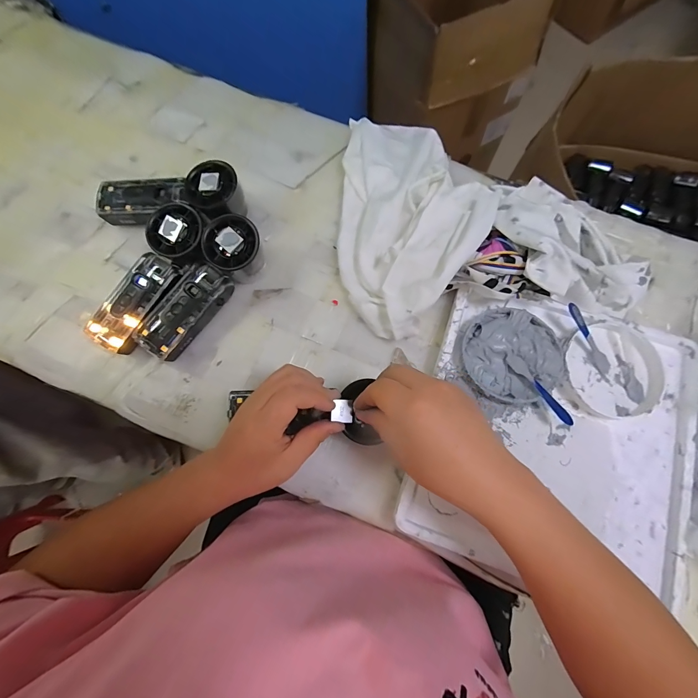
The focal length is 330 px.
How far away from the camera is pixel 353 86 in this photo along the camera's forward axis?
2.949 feet

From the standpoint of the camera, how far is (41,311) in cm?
37.2

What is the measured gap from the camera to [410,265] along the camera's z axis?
345 mm

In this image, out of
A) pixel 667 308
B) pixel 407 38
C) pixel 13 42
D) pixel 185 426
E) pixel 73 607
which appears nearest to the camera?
pixel 73 607

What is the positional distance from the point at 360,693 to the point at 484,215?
0.38 m

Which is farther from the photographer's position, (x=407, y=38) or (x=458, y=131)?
(x=458, y=131)

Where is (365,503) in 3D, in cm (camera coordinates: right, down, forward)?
(1.7, 15.5, 32.9)

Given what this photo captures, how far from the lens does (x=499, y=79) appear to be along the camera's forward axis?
31.81 inches

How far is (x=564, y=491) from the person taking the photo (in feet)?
1.03

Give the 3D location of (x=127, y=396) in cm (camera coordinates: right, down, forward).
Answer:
(-23.9, 5.2, 35.5)

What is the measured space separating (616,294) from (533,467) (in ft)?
0.68

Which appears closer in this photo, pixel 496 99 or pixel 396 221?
pixel 396 221

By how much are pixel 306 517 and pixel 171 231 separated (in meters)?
0.32

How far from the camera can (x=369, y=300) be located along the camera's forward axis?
0.36 m

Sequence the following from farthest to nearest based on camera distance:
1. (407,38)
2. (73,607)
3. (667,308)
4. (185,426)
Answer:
(407,38)
(667,308)
(185,426)
(73,607)

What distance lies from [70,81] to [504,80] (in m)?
0.90

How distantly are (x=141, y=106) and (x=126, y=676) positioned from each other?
0.59m

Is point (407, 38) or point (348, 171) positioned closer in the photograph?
point (348, 171)

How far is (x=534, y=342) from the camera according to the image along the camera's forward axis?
0.34 metres

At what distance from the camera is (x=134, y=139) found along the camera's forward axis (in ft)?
1.42

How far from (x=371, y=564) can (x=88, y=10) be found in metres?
0.90

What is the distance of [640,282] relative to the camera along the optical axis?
0.35 meters

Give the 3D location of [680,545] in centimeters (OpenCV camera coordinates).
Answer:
(30.0, 17.8, 29.8)
